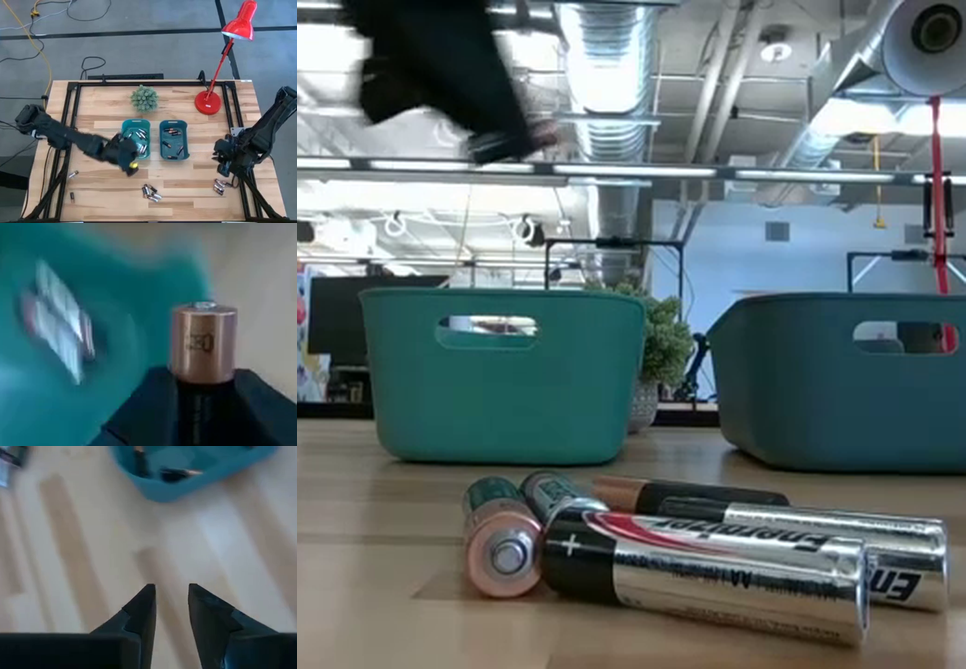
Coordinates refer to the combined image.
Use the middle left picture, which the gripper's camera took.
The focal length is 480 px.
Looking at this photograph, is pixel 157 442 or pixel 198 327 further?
pixel 198 327

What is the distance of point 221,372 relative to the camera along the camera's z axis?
0.097m

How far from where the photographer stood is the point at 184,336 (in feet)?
0.317

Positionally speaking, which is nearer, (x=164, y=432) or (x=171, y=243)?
(x=164, y=432)

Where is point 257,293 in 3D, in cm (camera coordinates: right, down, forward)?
(6.2, -2.3, 27.2)

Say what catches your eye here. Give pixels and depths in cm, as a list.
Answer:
- upright copper-topped battery (202, 411): 9.6 cm

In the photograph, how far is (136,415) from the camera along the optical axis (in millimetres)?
81

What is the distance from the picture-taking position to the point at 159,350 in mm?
251

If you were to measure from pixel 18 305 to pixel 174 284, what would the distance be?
0.307 ft

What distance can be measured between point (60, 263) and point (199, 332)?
172 mm

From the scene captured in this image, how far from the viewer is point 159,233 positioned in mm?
276

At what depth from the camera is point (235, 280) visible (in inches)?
10.76

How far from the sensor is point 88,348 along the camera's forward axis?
252 millimetres

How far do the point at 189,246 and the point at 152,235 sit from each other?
22mm

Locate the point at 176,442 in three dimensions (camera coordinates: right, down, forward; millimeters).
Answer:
(5, 19, 88)

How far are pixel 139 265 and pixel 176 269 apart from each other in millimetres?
25

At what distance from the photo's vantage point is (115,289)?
0.246 m
